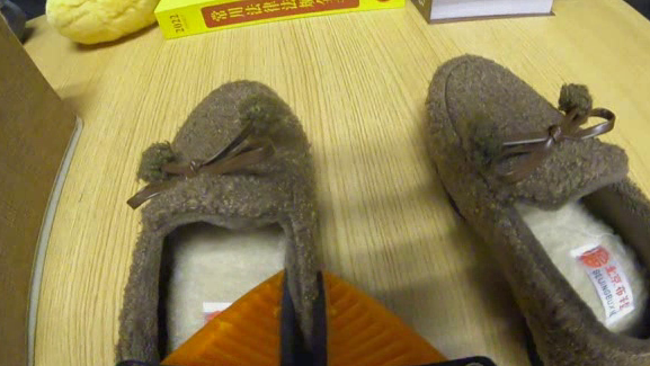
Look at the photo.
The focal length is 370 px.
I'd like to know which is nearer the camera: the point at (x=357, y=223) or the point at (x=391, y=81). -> the point at (x=357, y=223)
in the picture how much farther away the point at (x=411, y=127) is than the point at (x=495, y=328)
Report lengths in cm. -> 8.3 cm
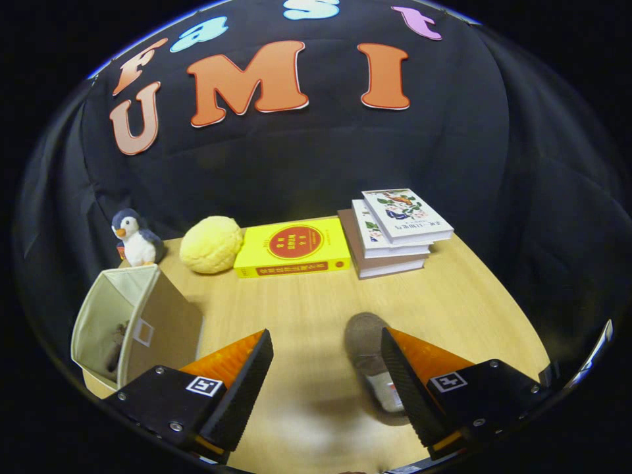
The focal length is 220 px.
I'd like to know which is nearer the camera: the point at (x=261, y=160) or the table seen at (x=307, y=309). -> the table seen at (x=307, y=309)
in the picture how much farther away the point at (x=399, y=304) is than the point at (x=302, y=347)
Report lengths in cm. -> 5.1 cm
